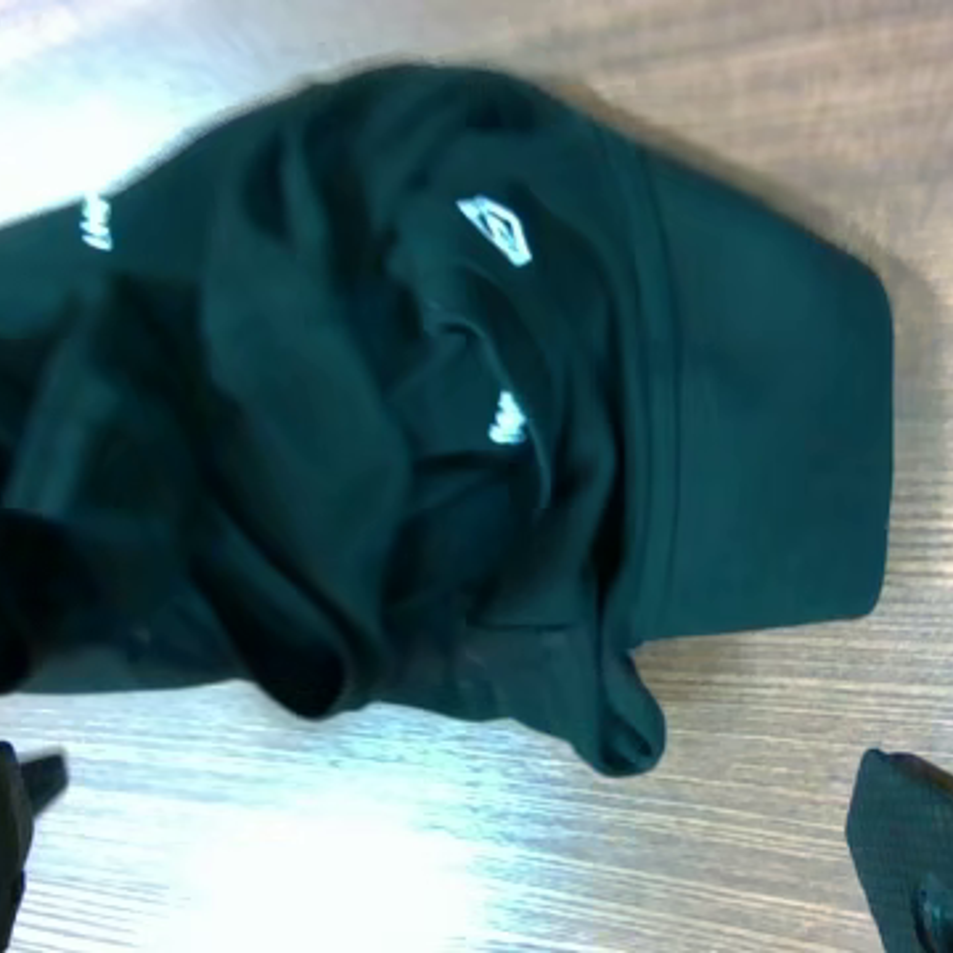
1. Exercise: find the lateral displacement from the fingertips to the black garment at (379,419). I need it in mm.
21 mm to the left or so.
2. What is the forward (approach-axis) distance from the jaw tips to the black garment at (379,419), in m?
It's 0.138 m.
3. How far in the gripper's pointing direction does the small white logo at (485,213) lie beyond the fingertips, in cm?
14.2 cm along the approach axis.
